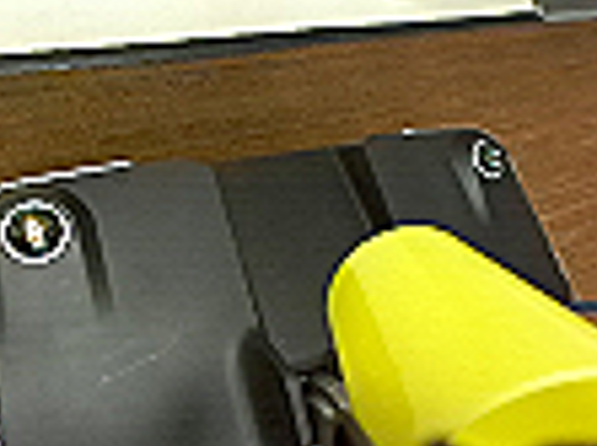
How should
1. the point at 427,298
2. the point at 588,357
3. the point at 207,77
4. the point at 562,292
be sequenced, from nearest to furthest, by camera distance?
the point at 588,357
the point at 427,298
the point at 562,292
the point at 207,77

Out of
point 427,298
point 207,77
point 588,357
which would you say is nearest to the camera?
point 588,357

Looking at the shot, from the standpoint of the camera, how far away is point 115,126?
0.758 m

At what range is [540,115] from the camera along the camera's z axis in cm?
106.3

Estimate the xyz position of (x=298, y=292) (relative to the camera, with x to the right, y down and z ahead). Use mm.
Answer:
(0, 74, 515)

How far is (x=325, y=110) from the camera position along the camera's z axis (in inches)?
35.47

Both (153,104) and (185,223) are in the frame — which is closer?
(185,223)

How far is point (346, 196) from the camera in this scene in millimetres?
605

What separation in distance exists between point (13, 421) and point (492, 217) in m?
0.559

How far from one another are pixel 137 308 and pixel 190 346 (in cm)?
5.8

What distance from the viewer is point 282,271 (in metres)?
0.521

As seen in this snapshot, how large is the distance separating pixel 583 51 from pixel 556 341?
4.184 feet

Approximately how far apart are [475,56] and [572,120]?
0.265 metres

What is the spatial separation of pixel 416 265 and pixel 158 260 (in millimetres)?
334

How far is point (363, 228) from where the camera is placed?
59.0cm

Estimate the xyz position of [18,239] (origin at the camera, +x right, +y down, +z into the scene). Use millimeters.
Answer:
(-239, 14, 408)

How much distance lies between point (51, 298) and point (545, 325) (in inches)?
15.56

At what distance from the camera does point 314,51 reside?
0.933m

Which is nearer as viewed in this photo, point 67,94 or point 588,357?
point 588,357

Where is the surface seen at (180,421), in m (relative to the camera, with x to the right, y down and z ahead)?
(-0.100, 0.168, 0.405)

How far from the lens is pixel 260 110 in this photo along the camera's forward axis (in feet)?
2.802

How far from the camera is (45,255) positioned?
41.1 centimetres

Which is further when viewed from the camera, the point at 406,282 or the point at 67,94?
the point at 67,94
